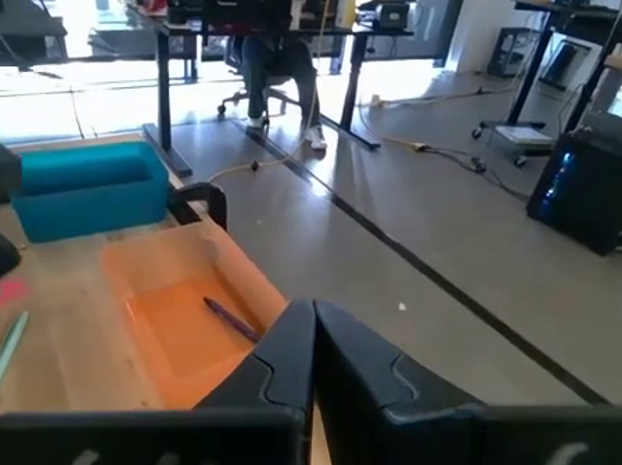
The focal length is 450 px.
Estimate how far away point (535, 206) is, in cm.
257.5
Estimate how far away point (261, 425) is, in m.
0.035
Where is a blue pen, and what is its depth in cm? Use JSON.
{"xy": [218, 309], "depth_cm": 47.0}
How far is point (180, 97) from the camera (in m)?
3.536
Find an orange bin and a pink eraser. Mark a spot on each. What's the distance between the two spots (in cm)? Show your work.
Orange bin: pixel (180, 265), depth ≈ 50.3 cm
Pink eraser: pixel (9, 292), depth ≈ 47.0 cm
Offset in the image plane ≈ 17.7 cm
Depth offset = 50.3 − 47.0 = 3.3 cm
Straight-line distance = √(offset in the image plane² + depth offset²) = √(17.7² + 3.3²) = 18.0 cm
